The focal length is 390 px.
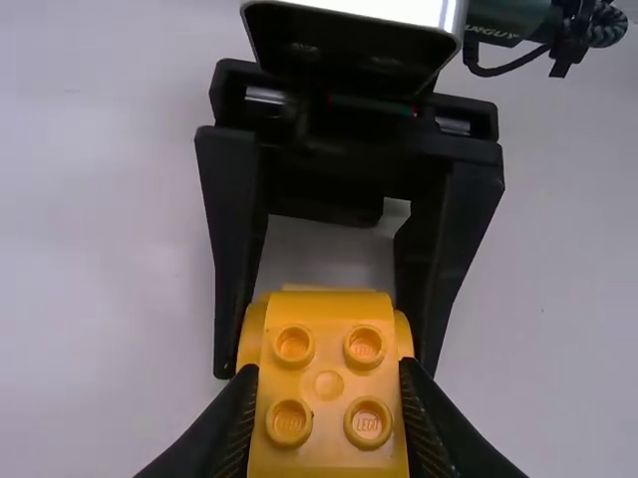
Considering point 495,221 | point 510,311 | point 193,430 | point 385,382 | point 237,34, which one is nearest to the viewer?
point 193,430

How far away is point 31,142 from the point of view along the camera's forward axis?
204mm

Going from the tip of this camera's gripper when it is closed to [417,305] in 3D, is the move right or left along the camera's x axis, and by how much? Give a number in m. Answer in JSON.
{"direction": "right", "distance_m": 0.029}

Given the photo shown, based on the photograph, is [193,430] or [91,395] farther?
[91,395]

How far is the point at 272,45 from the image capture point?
0.092m

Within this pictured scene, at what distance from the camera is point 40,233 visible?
0.559 ft

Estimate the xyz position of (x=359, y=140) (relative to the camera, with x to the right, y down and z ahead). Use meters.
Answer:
(0.010, -0.033, 0.125)

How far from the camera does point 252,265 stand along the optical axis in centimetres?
12.8

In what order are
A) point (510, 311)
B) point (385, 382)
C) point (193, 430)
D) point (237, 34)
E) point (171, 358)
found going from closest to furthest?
point (193, 430)
point (385, 382)
point (171, 358)
point (510, 311)
point (237, 34)

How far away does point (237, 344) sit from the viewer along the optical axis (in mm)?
121

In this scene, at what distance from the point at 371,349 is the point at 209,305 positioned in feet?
0.290

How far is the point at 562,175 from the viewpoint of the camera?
23.0 cm

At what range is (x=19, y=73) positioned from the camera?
24.0 centimetres

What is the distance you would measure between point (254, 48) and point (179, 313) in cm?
10.4

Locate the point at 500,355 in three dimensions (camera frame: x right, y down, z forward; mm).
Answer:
(70, 45, 157)

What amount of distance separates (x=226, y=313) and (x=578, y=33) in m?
0.117

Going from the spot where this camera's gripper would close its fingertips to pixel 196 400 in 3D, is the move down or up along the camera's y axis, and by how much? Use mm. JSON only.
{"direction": "down", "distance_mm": 21}

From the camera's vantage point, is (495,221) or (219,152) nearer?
(219,152)

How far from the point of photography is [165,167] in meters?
0.202

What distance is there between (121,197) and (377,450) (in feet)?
0.548

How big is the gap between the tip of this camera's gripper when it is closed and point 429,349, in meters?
0.043

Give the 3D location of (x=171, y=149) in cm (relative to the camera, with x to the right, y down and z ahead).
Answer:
(-8.5, -5.1, 21.1)

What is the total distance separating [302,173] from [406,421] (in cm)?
10.1

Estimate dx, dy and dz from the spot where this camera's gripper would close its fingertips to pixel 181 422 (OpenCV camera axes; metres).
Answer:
(-0.050, 0.027, 0.036)

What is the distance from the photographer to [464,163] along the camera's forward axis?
0.123 m

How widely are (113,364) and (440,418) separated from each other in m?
0.123
